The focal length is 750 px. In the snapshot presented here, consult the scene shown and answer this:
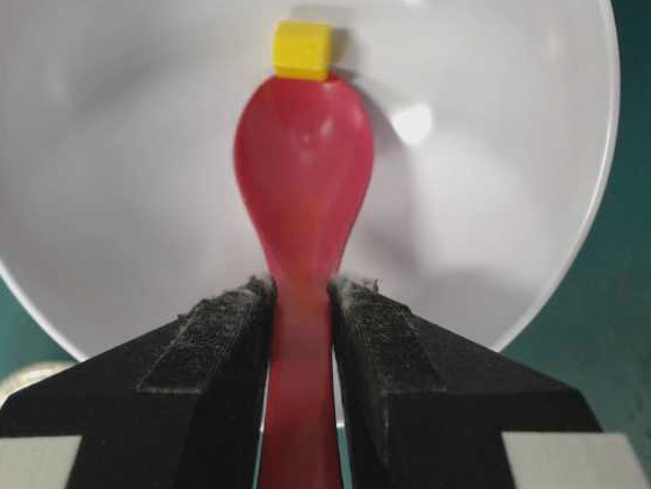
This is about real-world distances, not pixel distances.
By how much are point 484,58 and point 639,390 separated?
12.3cm

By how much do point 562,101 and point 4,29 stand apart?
142 mm

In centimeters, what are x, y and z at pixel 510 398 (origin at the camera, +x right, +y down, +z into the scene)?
(2.1, 1.8, 8.7)

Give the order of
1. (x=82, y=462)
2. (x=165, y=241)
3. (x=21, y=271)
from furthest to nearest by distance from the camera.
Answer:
(x=165, y=241), (x=21, y=271), (x=82, y=462)

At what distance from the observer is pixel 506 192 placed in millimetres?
204

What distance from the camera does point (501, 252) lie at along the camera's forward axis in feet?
0.647

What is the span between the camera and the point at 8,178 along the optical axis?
19.1 cm

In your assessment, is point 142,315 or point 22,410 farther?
point 142,315

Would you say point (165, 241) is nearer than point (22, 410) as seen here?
No

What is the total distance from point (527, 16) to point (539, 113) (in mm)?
24

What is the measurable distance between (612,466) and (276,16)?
0.588 feet

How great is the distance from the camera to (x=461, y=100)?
0.220 m

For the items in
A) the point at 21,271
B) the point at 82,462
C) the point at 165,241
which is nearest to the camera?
the point at 82,462

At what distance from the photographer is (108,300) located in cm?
20.1

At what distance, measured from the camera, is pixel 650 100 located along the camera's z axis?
9.20 inches

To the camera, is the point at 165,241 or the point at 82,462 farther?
the point at 165,241

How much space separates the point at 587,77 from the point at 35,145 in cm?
14.0

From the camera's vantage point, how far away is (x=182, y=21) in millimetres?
223

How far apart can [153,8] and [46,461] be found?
0.171m

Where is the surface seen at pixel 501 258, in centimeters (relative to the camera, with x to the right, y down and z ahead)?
(4.6, 0.4, 19.6)

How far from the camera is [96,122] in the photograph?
21.6 cm

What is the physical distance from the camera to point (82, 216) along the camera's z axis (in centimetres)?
20.6

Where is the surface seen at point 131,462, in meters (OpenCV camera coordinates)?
(-0.020, 0.022, 0.075)
